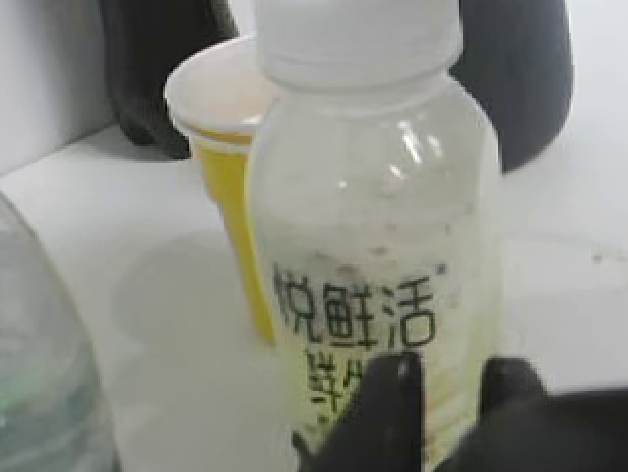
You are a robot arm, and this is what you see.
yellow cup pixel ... [228, 175]
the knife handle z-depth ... can't see any knife handle
